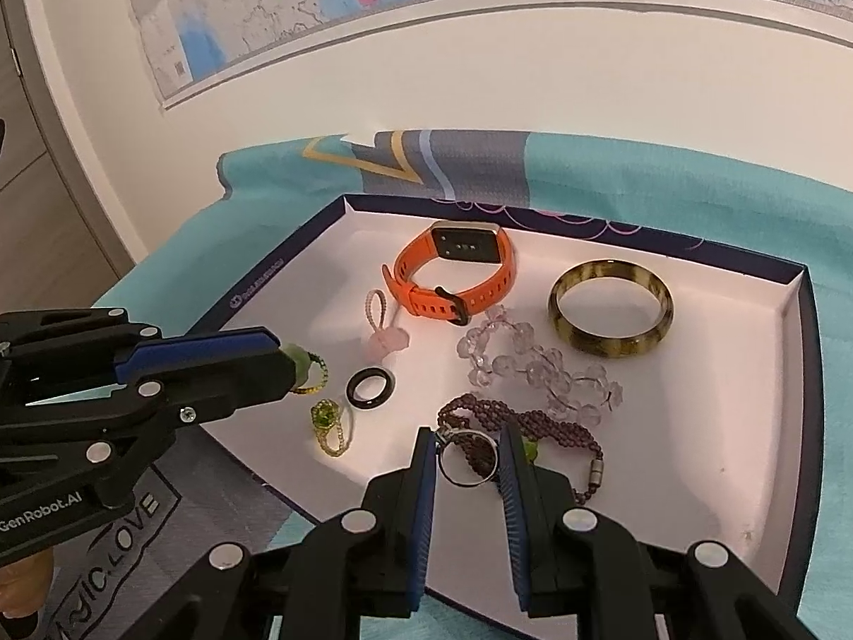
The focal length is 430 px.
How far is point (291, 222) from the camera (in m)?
0.368
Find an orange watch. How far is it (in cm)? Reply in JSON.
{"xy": [464, 241], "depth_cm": 24.3}
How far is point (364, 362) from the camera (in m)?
0.212
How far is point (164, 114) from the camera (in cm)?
52.3
